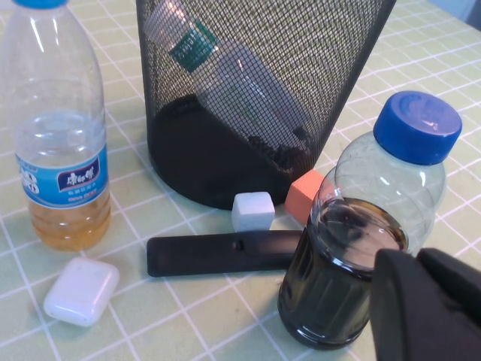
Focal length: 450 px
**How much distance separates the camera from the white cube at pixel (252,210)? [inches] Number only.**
15.7

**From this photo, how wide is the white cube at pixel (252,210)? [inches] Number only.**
1.6

